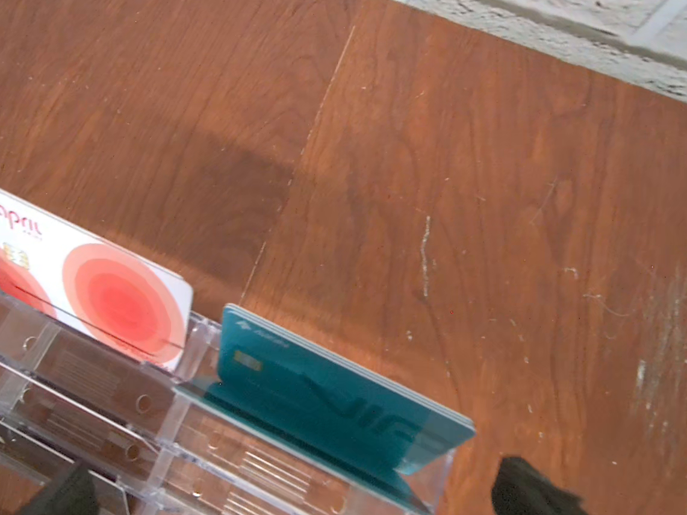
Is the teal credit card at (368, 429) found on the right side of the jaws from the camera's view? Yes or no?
yes

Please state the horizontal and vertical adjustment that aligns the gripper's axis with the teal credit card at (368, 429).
right 28 mm, down 32 mm

